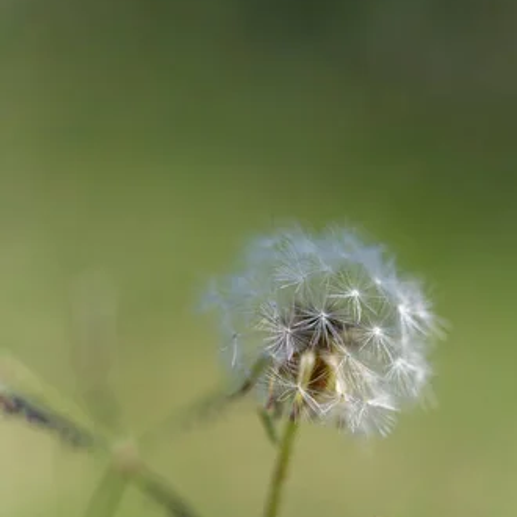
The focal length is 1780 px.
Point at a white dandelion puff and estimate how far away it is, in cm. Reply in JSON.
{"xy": [326, 328], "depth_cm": 26.9}
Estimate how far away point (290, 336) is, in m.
0.27
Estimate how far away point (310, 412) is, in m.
0.27
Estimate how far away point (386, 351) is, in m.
0.28
